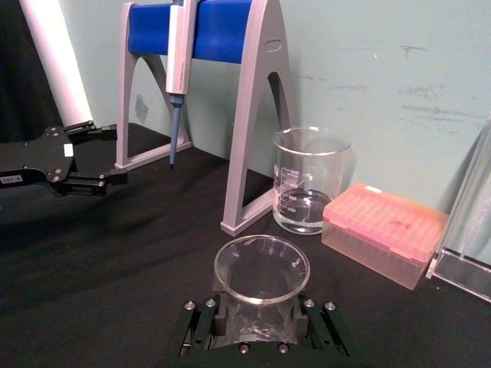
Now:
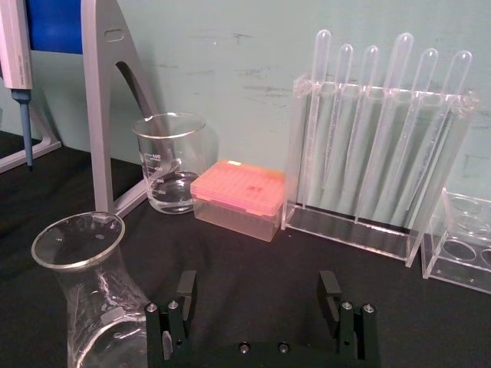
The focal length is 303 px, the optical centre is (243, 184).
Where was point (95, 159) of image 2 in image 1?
[233, 166]
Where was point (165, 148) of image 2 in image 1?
[305, 165]
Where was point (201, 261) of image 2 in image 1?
[329, 295]
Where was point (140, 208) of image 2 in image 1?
[263, 220]
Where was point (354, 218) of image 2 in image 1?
out of view
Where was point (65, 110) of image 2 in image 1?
[201, 113]
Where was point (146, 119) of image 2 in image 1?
[284, 131]
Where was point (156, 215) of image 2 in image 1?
[280, 231]
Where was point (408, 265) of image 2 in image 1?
out of view
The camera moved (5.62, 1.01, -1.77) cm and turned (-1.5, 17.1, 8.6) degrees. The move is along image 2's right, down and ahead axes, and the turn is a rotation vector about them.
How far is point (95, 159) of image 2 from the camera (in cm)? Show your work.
Match in image 1: (233, 166)
Lens distortion: small
Without the rotation = (233, 166) rotated by (1.5, -17.1, -8.6) degrees = (136, 166)
Parallax in x = 136 − 95 = 41 px
Pixels from centre = 136 − 243 = -107 px
Depth = (focal length × move right − pixels from centre × move ahead) ÷ parallax = (303 × 5.62 − (-107) × (-1.77)) ÷ 41 = (1702.86 − 189.39) ÷ 41 = 1513.47 ÷ 41 = 36.9 cm
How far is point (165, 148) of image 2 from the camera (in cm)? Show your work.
Match in image 1: (305, 165)
Lens distortion: small
Without the rotation = (305, 165) rotated by (1.5, -17.1, -8.6) degrees = (210, 155)
Parallax in x = 210 − 165 = 45 px
Pixels from centre = 210 − 243 = -33 px
Depth = (focal length × move right − pixels from centre × move ahead) ÷ parallax = (303 × 5.62 − (-33) × (-1.77)) ÷ 45 = (1702.86 − 58.41) ÷ 45 = 1644.45 ÷ 45 = 36.5 cm
